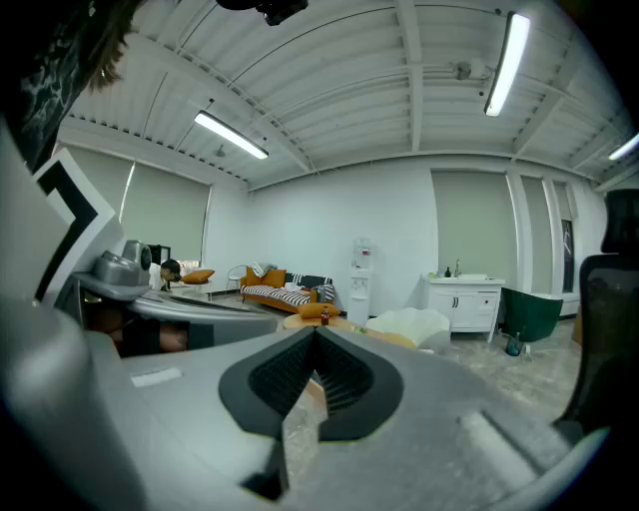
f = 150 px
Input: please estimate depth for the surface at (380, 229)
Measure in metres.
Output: 2.213m.
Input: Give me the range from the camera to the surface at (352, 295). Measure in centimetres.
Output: 204.4cm.
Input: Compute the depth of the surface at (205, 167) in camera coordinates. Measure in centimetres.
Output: 248.9cm.
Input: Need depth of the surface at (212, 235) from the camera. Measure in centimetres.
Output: 286.3cm.
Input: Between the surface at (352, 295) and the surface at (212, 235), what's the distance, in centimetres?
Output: 303.6cm.
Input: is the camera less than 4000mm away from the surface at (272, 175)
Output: Yes.
